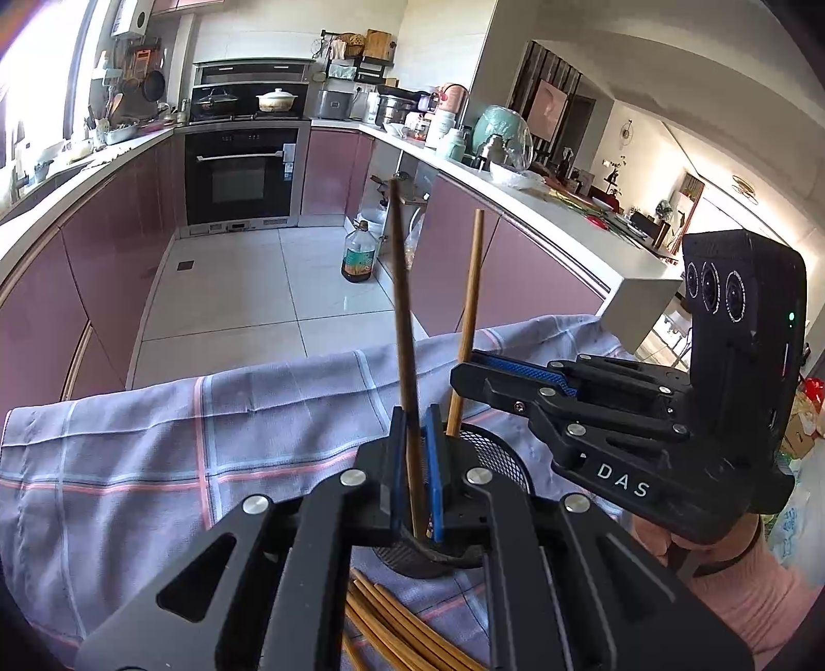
To place the blue checked cloth near <154, 439> at the horizontal centre of the image, should we move it left or right? Return JSON.
=> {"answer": "right"}
With fingers that open to 300 mm, is the oil bottle too wide for the gripper to close around it? Return JSON.
=> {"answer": false}
With the blue checked cloth near <154, 439> as the reference, is the oil bottle down or up on screen? Return JSON.
=> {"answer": "up"}
Compared with the blue checked cloth near <154, 439>, is the oil bottle farther from the camera or closer to it? Return JSON.
=> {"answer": "farther"}
